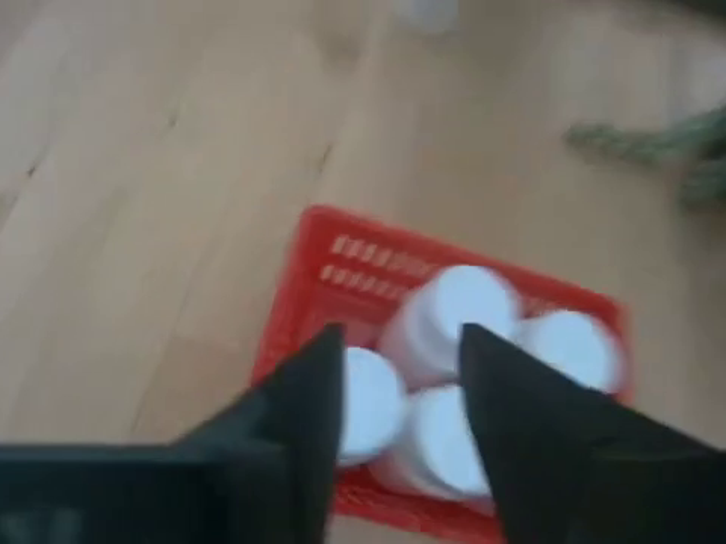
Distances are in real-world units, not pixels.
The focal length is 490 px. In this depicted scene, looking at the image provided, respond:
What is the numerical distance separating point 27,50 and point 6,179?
83 mm

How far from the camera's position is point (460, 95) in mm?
331

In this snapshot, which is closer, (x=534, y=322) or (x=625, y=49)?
(x=534, y=322)

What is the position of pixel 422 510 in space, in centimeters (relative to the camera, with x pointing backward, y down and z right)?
(-18.3, 8.9, 2.2)

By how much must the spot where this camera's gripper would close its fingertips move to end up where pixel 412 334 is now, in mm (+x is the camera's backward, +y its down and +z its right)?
(-92, 7, 13)

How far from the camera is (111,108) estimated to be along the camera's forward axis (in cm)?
26.2

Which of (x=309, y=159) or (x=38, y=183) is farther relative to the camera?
(x=309, y=159)

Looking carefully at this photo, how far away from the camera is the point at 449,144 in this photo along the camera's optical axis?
0.313 m

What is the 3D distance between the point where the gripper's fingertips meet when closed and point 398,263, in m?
0.121

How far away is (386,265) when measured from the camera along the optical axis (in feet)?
0.753

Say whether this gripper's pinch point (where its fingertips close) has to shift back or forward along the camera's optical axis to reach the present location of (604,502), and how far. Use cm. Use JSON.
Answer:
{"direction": "back", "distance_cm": 5.2}

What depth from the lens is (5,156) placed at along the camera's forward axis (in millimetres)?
237

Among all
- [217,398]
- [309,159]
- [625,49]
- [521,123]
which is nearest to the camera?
[217,398]

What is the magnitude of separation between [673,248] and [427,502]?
24.9 centimetres

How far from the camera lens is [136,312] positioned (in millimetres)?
226

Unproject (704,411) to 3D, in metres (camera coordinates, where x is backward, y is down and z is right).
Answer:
(-0.285, 0.080, 0.195)

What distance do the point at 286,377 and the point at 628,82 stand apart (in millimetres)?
407

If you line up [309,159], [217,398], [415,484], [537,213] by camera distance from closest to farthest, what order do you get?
[415,484] < [217,398] < [309,159] < [537,213]

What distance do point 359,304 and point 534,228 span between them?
126 mm

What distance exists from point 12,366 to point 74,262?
0.053 m

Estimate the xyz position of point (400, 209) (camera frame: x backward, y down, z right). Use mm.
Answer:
(-284, -36, 21)

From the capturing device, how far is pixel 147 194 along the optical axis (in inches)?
9.80

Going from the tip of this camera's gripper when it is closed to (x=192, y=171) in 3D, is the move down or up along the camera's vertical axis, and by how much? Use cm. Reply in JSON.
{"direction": "up", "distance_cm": 7.3}

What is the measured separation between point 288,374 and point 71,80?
0.874 ft

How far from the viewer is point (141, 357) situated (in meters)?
0.219

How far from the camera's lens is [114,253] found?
0.765ft

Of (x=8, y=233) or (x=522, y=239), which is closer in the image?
(x=8, y=233)
